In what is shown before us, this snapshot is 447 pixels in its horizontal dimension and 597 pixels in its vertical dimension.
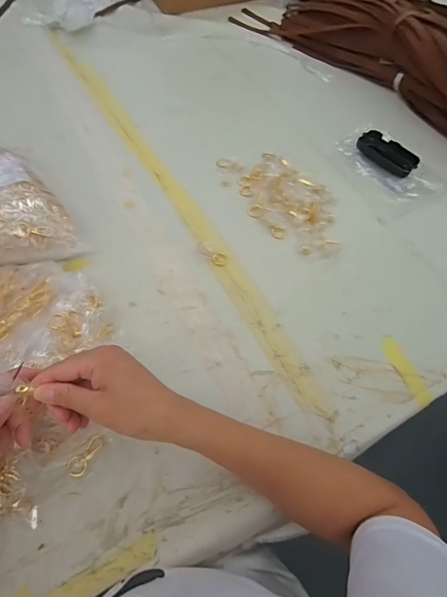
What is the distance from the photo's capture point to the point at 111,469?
421 millimetres

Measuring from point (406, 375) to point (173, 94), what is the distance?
71.4 centimetres

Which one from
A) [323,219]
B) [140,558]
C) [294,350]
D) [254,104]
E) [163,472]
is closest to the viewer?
[140,558]

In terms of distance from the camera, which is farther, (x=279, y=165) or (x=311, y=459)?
(x=279, y=165)

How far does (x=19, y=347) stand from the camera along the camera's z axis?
0.420m

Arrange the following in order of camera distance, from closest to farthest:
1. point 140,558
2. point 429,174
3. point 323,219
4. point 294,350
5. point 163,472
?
point 140,558 < point 163,472 < point 294,350 < point 323,219 < point 429,174

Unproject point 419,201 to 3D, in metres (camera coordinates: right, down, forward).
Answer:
(0.334, -0.166, 0.669)

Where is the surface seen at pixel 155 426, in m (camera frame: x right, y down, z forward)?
(-0.063, 0.117, 0.335)

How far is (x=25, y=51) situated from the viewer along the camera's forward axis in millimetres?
820

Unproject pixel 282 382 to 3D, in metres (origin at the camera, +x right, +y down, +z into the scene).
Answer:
(0.076, 0.109, 0.491)

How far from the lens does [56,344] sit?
0.440 meters

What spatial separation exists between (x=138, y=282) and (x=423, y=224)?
476 mm

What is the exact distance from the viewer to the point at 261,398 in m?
0.475

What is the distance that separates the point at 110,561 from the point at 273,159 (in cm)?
64.3

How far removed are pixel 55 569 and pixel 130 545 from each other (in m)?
0.079

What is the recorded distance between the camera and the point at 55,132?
0.674m

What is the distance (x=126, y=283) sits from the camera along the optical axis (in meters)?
0.541

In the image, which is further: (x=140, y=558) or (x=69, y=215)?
(x=69, y=215)

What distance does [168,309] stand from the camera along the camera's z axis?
53.3 cm

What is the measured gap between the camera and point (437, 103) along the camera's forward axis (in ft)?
2.608

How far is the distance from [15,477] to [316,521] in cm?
31.9

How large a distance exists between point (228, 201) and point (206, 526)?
0.482 metres

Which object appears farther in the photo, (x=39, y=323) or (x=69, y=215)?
(x=69, y=215)
